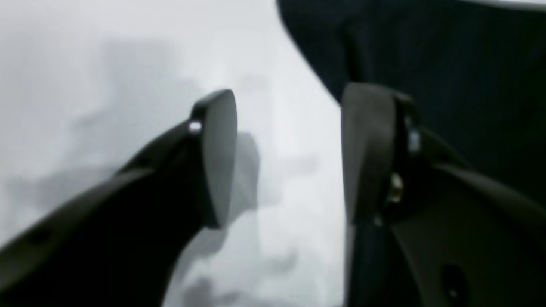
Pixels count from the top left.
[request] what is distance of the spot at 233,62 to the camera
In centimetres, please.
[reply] 22.7 centimetres
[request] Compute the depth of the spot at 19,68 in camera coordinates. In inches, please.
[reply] 8.2 inches
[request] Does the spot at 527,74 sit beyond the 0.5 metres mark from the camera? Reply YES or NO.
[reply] NO
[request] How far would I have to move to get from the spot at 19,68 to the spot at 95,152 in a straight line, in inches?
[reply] 2.8 inches
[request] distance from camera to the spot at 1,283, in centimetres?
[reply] 5.0 centimetres
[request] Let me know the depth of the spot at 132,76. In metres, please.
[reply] 0.217 metres
